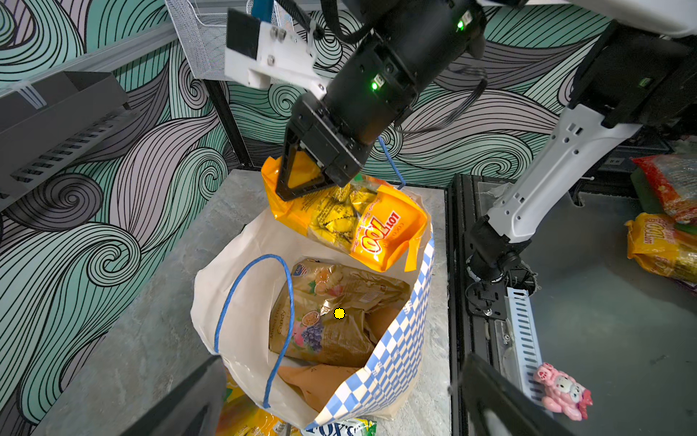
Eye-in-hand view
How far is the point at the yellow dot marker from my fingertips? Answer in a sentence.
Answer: The point at the yellow dot marker is 36 cm away.
